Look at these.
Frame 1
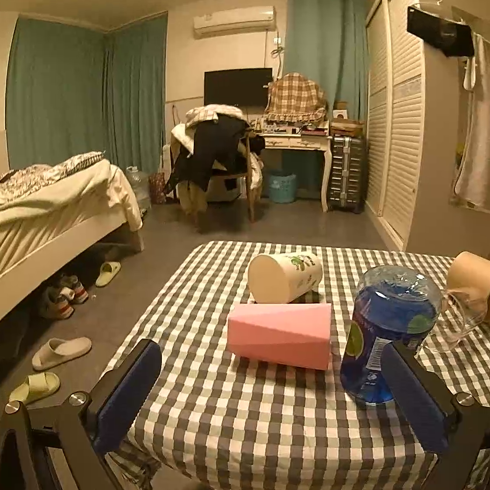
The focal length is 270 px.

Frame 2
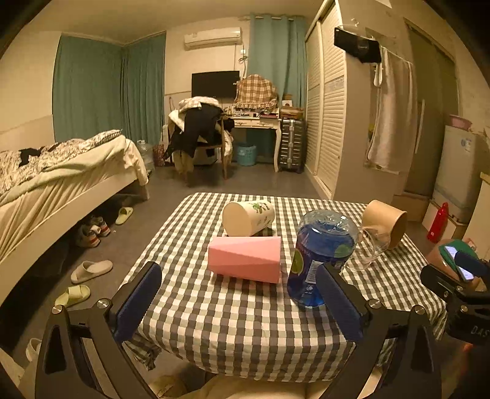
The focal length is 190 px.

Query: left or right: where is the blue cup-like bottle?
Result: Right.
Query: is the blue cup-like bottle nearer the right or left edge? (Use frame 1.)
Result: Right.
